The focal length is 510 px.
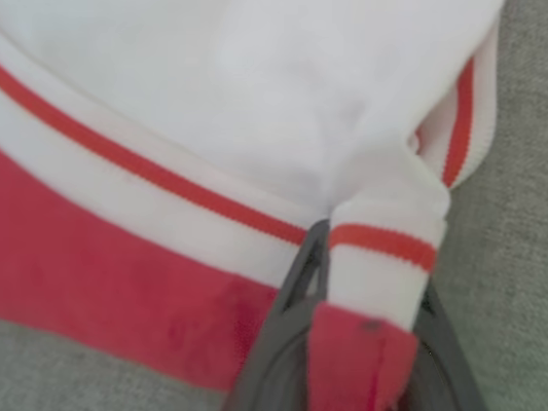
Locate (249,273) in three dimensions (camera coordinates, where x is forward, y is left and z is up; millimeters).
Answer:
(97, 4, -13)

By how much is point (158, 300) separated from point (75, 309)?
0.059 feet

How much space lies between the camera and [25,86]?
0.108 metres

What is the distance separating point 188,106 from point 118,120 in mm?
14

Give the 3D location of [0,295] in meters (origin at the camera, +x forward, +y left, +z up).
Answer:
(0.111, 0.054, -0.018)

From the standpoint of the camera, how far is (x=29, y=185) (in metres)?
0.109

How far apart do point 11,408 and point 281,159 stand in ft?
0.246

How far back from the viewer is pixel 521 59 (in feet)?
0.318

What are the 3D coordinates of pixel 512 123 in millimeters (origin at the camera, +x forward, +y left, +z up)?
(94, -48, 17)

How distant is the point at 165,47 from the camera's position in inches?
4.08

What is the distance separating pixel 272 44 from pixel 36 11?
4.9cm

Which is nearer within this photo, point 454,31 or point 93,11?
point 454,31

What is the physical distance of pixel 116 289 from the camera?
10.3 cm

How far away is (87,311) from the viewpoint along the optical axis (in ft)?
0.346

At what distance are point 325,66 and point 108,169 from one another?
0.153 ft

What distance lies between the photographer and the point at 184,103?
0.333ft

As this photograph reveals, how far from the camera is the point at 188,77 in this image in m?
0.102

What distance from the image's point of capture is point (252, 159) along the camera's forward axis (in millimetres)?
97

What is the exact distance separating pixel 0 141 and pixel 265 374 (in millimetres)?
78
